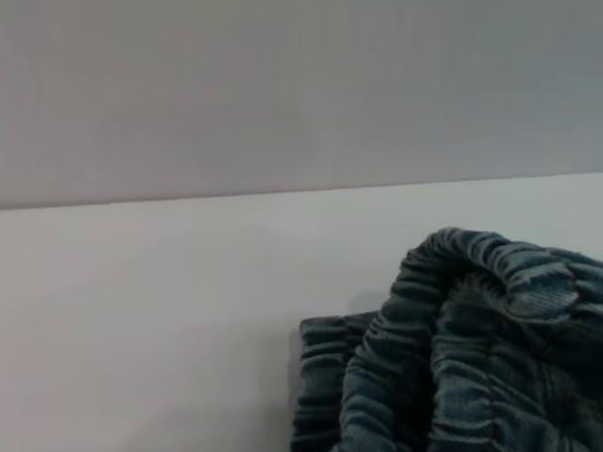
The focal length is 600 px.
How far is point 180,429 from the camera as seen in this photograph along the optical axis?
280mm

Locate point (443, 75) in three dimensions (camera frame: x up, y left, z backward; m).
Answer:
(0.080, -0.075, -0.324)

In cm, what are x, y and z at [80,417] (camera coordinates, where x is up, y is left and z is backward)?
(-8.9, 10.2, -28.1)

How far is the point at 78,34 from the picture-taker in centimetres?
27.7

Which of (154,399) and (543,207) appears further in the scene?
(543,207)

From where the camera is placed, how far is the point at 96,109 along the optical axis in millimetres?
310

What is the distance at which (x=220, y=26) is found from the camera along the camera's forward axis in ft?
0.93

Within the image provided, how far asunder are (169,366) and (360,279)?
0.378ft

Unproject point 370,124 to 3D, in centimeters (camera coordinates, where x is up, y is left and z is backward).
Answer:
(5.8, -3.9, -34.4)

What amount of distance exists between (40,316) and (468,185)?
0.903ft

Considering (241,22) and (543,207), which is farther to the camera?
(543,207)

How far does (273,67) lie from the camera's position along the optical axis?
30.6cm

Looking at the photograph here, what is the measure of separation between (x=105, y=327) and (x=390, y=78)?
7.70 inches

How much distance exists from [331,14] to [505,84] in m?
0.11

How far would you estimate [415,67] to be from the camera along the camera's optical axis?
317 millimetres

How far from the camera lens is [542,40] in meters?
0.32

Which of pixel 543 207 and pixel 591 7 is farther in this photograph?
pixel 543 207

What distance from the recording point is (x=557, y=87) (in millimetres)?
343

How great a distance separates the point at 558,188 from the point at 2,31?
1.135ft

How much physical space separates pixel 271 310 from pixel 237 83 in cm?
12.0

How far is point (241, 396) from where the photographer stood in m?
0.29
